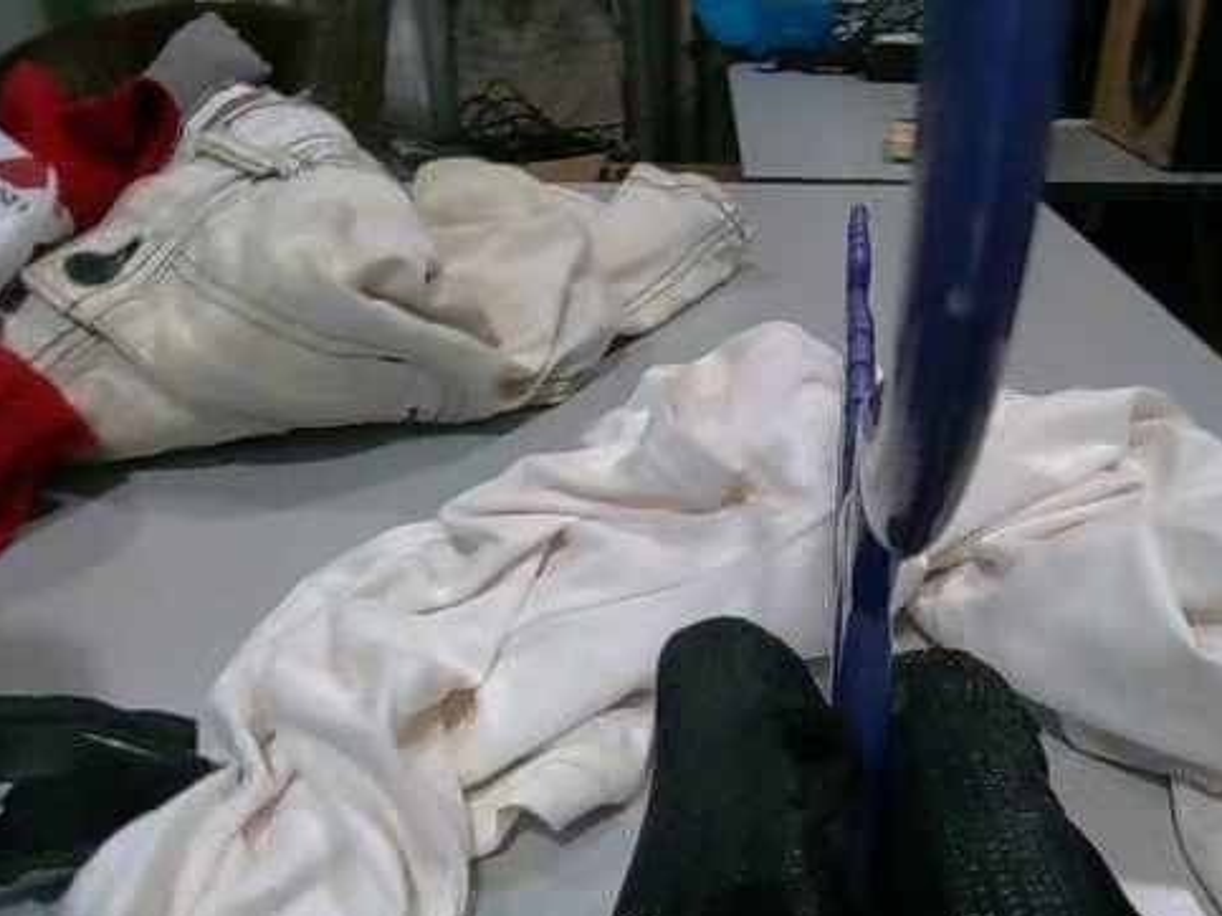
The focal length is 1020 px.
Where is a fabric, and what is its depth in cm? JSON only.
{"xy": [269, 289], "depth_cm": 35.0}
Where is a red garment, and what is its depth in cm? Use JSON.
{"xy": [107, 140], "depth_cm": 43.0}
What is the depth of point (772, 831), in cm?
6.5
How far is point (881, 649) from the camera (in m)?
0.08
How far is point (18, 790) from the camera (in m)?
0.20
